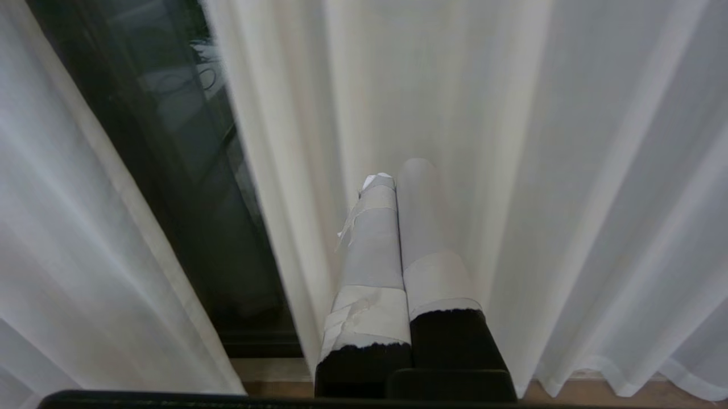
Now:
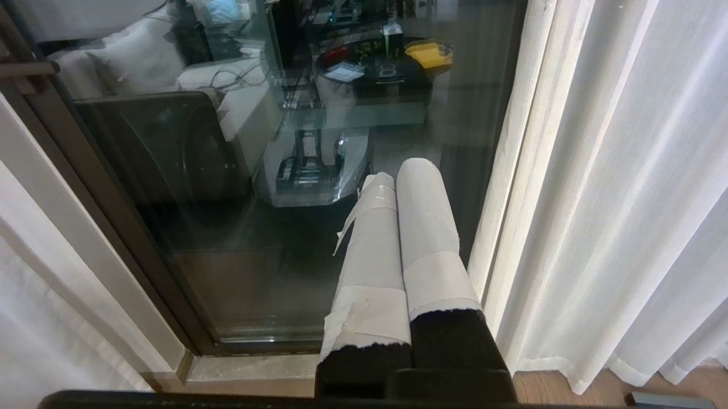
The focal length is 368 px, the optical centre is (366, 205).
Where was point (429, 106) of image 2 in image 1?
hidden
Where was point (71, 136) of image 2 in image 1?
out of view
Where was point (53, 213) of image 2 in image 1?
out of view
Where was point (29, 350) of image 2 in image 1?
out of view
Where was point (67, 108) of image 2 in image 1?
out of view
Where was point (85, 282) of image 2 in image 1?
out of view
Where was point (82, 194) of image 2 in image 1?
out of view
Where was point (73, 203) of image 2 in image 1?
out of view
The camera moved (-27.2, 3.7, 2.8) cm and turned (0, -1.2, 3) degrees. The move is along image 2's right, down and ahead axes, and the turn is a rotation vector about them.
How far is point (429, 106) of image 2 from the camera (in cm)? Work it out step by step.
Match in image 1: hidden, so can't triangulate
Depth by eye ~ 72.0 cm
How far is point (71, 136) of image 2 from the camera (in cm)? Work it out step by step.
Match in image 1: out of view, so can't triangulate
Depth by eye ~ 72.6 cm
